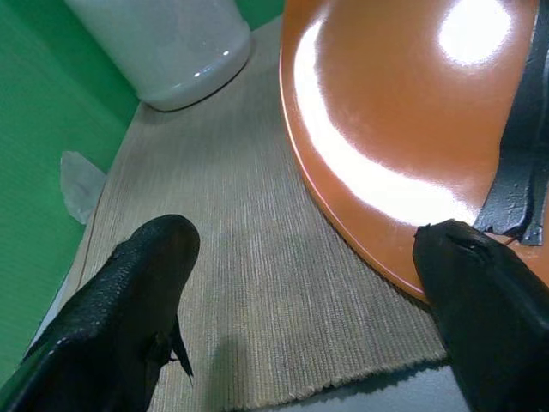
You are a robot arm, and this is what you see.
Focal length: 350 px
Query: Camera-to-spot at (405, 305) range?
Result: 11.0 cm
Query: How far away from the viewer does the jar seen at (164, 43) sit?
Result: 26.0 cm
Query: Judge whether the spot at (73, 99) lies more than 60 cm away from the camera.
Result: no
